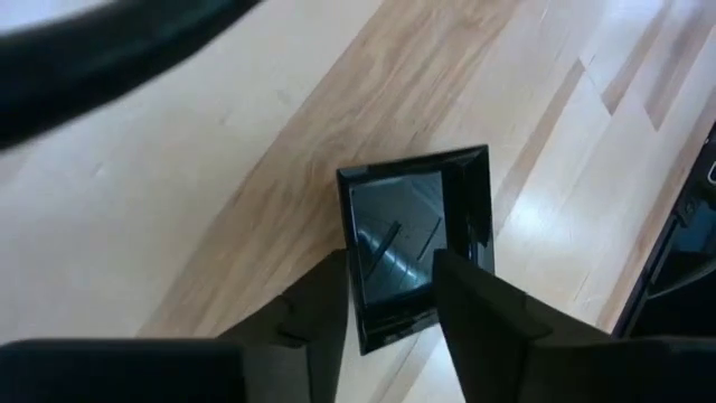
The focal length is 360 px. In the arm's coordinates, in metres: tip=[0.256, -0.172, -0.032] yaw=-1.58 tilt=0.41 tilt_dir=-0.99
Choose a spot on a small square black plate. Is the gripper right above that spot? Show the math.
Small square black plate: pixel (416, 240)
Spot straight below the gripper: (374, 255)
Gap right in the image ≈ 0.018 m
Gap up in the image ≈ 0.004 m
Image right, in the arm's axes = (cos(yaw), sin(yaw)) = (cos(-1.58), sin(-1.58)) = (-0.009, -1.000)
Image up, in the arm's axes = (-sin(yaw), cos(yaw)) = (1.000, -0.009)
Move = gap right × image right + gap up × image up = 0.018 × (-0.009, -1.000) + 0.004 × (1.000, -0.009) = (0.004, -0.018) m
New position = tip + move = (0.256, -0.172) + (0.004, -0.018) = (0.260, -0.190) m
Length of the move = √(0.004² + (-0.018)²) = 0.018 m
Lined up (within 0.02 m)? 0.018 < 0.02, so yes
